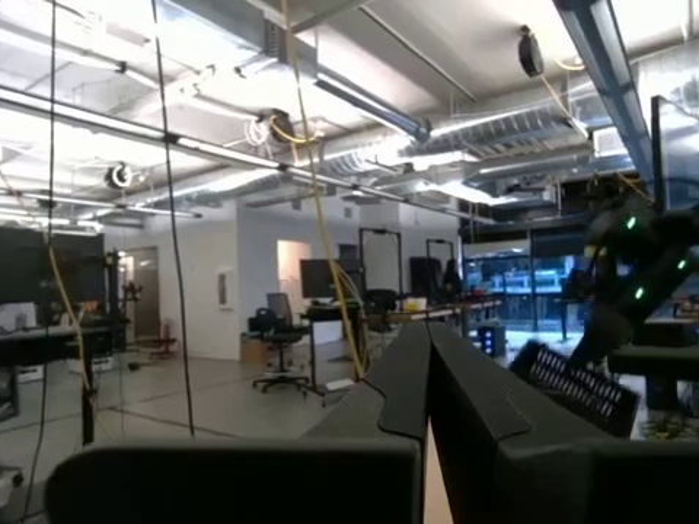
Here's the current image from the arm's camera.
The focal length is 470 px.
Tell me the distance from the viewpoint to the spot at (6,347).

Roughly 2.255 m.

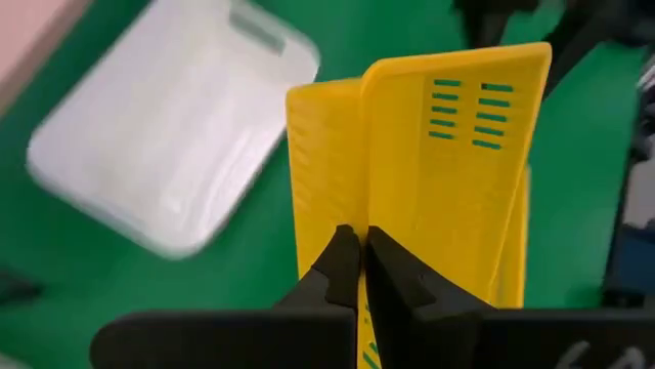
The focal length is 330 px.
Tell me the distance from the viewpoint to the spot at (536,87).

Roughly 0.139 m.

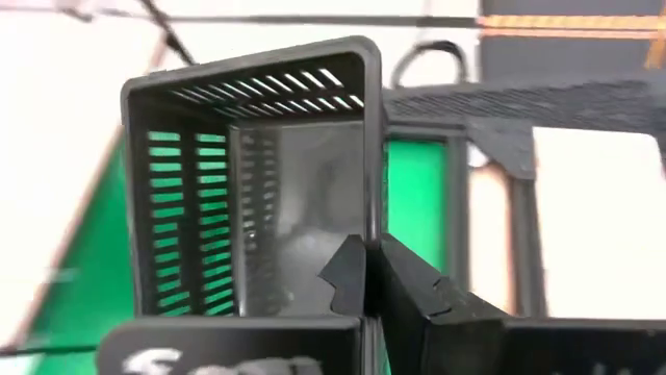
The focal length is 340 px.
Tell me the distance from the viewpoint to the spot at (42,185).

Roughly 0.354 m.

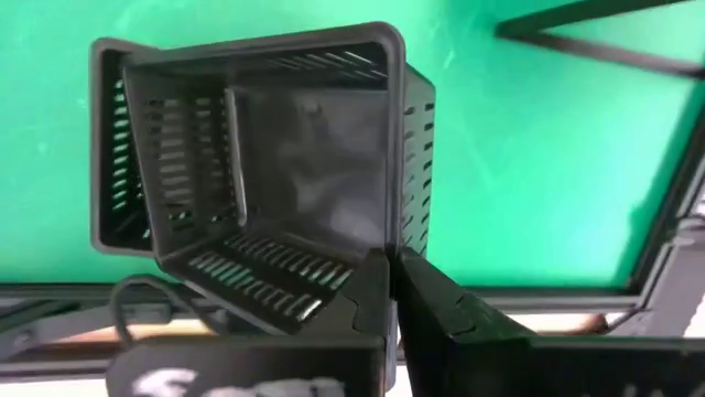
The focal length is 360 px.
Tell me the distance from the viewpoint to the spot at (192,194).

Roughly 0.181 m.

